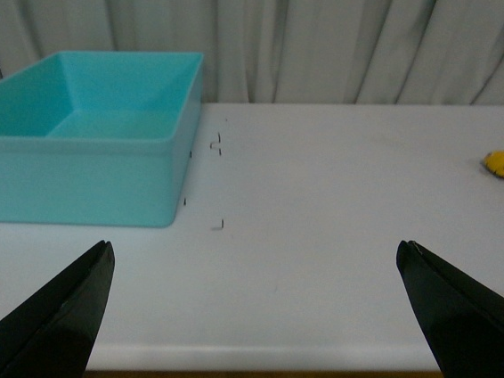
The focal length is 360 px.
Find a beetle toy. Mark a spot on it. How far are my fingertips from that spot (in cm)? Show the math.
Where the fingertips would meet: pixel (250, 244), depth ≈ 10.2 cm
Beetle toy: pixel (493, 161), depth ≈ 47.4 cm
Ahead = object depth − fingertip depth = 47.4 − 10.2 = 37.2 cm
Right of the fingertips ≈ 36.1 cm
Down from the fingertips ≈ -3.1 cm
Distance = √(ahead² + right² + down²) = √(37.2² + 36.1² + (-3.1)²) = 51.9 cm
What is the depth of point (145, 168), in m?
0.32
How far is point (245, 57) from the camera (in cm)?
59.4
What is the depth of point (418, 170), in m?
0.48
